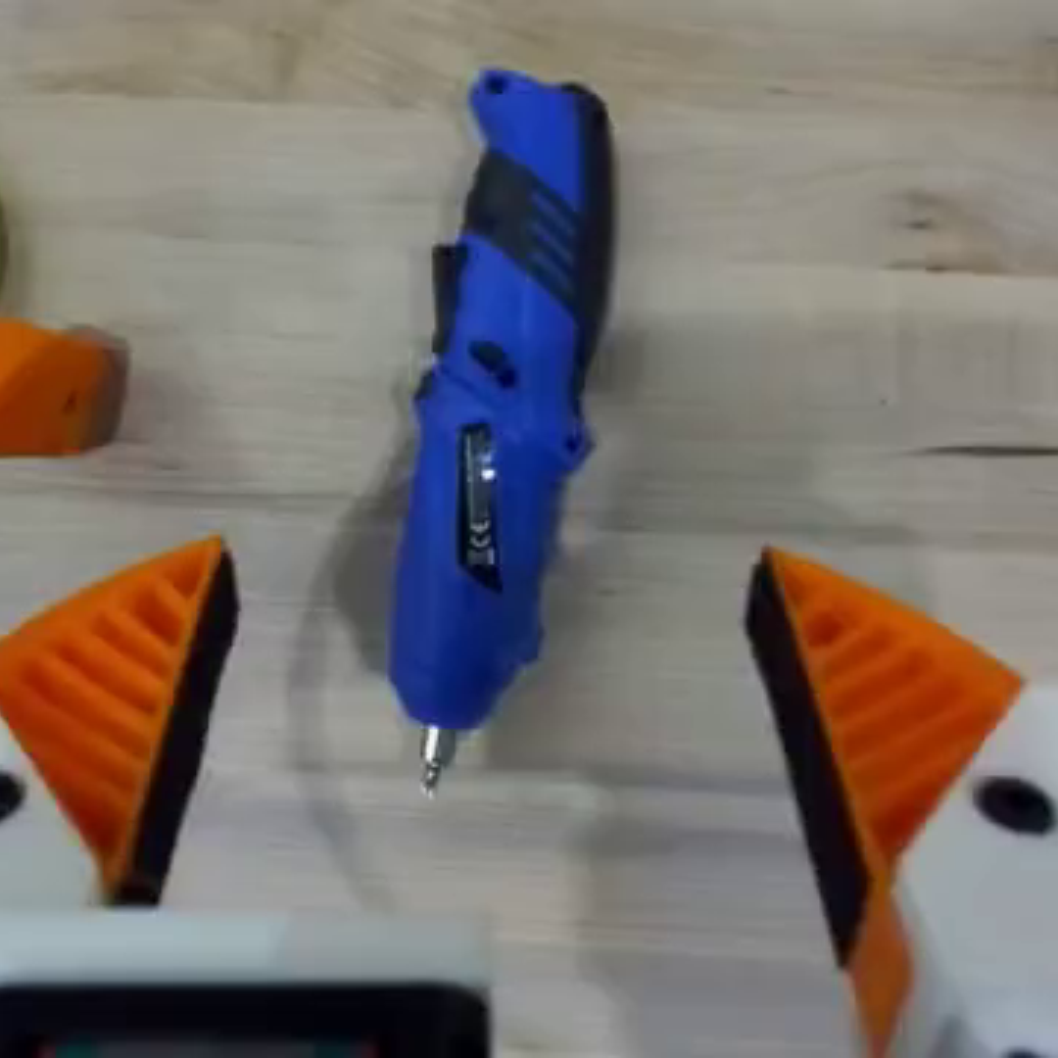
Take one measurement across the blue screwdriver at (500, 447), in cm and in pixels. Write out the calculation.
Real size ≈ 19.8 cm
Endpoints: (466, 731), (544, 83)
Apparent size = √((544 − 466)² + (731 − 83)²) = 653 px
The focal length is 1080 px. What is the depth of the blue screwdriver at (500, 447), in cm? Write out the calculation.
Depth = focal length × real size / apparent size = 1080 × 19.8 / 653 = 32.7 cm
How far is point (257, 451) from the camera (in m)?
0.367
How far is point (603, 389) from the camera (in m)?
0.362
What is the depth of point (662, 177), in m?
0.357
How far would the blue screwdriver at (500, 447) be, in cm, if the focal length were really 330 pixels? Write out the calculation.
Depth = focal length × real size / apparent size = 330 × 19.8 / 653 = 10.0 cm
